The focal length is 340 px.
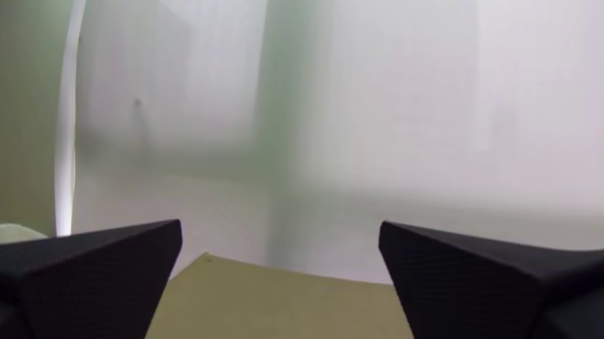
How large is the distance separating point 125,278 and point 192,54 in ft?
2.04

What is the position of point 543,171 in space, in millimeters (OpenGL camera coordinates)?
(494, -15, -561)

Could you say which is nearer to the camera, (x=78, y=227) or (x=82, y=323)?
(x=82, y=323)

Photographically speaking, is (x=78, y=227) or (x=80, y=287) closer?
(x=80, y=287)

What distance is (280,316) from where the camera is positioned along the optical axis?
43.2 centimetres

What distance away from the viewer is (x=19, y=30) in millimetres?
641

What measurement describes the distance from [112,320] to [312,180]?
0.56 m

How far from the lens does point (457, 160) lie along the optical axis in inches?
22.93

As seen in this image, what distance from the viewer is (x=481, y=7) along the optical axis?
1.786 ft

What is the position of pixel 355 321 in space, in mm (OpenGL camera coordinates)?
(77, -214, -433)

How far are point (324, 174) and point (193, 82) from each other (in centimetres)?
30.9

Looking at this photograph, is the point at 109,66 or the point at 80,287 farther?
the point at 109,66

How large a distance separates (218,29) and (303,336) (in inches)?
21.86

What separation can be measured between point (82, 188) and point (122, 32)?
37.7 cm

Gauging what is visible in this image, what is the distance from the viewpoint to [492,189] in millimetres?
577

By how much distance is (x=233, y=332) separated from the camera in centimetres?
37.6

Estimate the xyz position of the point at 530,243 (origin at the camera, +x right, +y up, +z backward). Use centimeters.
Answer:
(47.4, -16.0, -57.0)

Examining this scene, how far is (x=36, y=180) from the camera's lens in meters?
0.68

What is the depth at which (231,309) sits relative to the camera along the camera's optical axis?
430 millimetres

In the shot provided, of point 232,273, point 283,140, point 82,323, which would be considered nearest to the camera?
point 82,323

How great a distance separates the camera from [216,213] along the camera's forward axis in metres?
0.64

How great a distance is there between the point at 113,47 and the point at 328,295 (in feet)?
2.19

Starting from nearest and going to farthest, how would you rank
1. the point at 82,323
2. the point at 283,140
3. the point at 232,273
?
the point at 82,323 → the point at 232,273 → the point at 283,140
